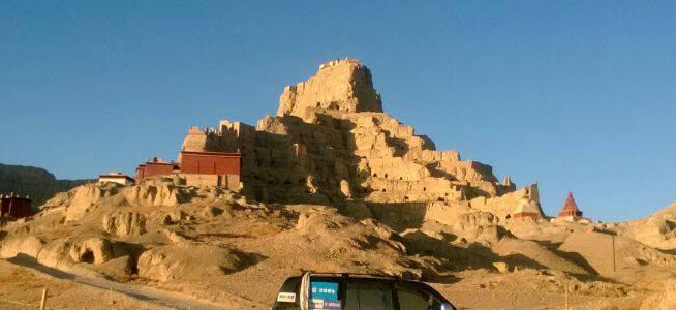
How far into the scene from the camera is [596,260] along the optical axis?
5373 centimetres

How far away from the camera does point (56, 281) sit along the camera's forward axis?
115 feet

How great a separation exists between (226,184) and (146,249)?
70.9ft

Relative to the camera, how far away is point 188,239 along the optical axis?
45001mm

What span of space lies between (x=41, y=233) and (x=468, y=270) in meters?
27.8

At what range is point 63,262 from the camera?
40749mm

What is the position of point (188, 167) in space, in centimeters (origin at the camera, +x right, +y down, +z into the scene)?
(-1306, 114, 6466)

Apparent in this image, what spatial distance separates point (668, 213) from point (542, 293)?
153 feet

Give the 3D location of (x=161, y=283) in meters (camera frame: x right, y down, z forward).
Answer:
(-8.67, 6.33, 36.22)

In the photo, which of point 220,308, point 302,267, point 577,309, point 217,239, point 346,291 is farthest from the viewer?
point 217,239

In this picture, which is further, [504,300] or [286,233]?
[286,233]

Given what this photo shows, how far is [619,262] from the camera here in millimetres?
51774

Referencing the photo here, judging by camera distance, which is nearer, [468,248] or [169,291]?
[169,291]

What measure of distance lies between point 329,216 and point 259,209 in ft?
31.4

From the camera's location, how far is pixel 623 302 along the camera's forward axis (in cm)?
2281

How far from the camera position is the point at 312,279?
11517mm

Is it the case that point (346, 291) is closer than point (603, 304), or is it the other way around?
point (346, 291)

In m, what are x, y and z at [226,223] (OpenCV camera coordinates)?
(-7.43, 4.60, 49.37)

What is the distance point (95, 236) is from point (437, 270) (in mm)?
20159

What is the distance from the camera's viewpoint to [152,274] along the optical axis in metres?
38.9

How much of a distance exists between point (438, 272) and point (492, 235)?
66.0ft

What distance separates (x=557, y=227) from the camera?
6996 cm

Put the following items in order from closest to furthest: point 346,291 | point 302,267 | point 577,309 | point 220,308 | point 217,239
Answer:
point 346,291 < point 577,309 < point 220,308 < point 302,267 < point 217,239
